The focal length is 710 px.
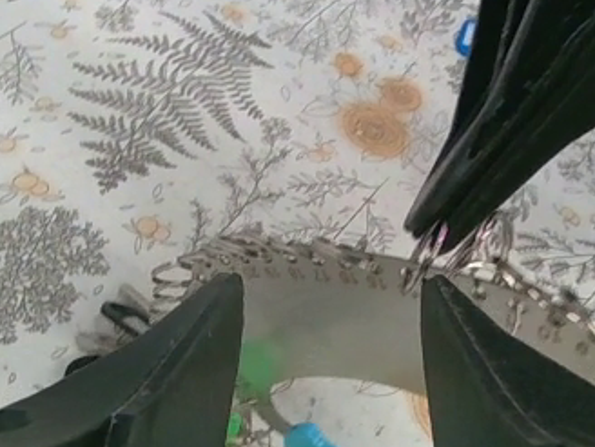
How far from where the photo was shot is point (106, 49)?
0.40 metres

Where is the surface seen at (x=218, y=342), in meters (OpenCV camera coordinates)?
(-0.014, 0.021, 0.126)

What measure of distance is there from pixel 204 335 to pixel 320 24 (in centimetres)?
38.4

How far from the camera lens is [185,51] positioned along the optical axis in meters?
0.42

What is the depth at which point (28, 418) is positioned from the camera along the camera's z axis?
0.08 meters

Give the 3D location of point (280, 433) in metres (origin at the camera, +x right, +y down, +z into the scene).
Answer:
(-0.007, 0.086, 0.294)

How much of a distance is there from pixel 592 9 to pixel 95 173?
26.7 cm

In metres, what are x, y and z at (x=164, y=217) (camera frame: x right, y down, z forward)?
(-0.063, -0.003, 0.343)

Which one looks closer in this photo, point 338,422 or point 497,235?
point 338,422

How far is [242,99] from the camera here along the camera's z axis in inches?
15.93

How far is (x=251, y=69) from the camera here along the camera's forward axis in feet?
1.38

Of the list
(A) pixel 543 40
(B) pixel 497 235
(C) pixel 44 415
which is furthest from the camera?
(B) pixel 497 235

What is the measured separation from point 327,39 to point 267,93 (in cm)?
7.4

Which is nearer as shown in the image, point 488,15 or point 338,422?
point 488,15

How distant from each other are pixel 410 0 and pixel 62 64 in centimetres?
25.7

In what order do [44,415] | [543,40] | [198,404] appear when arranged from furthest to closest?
[543,40]
[198,404]
[44,415]

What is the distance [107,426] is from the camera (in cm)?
7.6

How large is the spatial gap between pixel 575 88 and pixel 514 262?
257mm

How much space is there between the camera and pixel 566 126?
5.62 inches

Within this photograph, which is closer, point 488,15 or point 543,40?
point 543,40

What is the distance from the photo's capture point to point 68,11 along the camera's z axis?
41.0 centimetres

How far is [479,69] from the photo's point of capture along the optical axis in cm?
18.1

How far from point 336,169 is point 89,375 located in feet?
1.00
